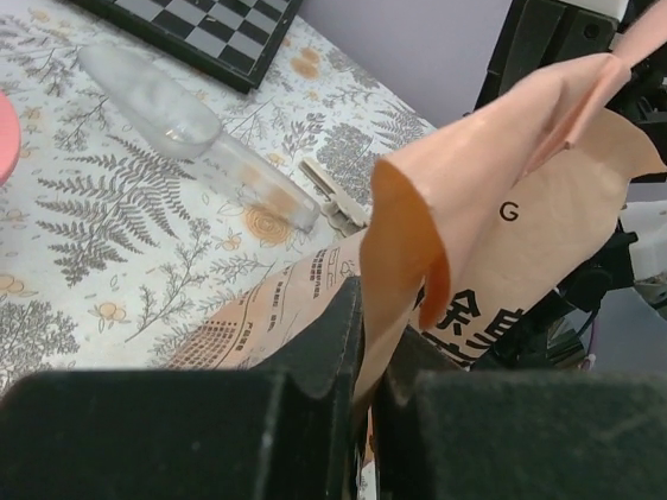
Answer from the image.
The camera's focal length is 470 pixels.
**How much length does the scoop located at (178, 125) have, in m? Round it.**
Around 0.26 m, longest side.

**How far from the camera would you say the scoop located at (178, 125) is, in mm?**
Depth: 428 mm.

